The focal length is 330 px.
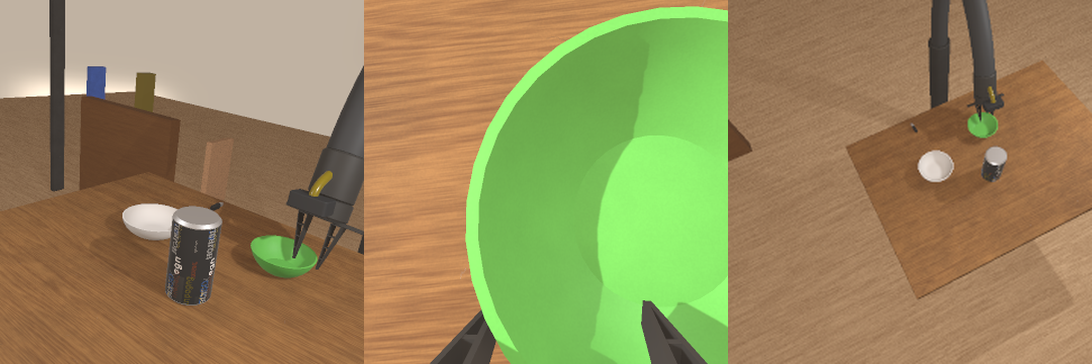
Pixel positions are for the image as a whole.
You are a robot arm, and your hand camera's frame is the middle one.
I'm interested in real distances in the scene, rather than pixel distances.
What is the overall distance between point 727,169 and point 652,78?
1.54 inches

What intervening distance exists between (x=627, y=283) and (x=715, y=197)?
0.040 metres

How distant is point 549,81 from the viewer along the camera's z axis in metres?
0.087

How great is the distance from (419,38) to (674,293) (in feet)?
0.412

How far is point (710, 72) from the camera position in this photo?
0.094m

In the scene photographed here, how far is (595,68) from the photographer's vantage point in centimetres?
9.2

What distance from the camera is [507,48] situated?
122 millimetres

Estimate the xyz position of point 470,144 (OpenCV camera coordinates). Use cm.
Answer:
(-2.6, -1.3, 11.9)

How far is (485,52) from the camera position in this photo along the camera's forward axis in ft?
0.403

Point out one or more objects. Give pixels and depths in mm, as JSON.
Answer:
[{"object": "bowl", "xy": [684, 198], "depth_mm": 106}]

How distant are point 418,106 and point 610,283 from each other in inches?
3.56

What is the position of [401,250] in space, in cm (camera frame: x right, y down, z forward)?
(-4.9, 2.3, 11.7)

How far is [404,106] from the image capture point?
123mm

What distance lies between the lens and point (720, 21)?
0.081 m

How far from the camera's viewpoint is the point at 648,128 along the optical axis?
108 mm
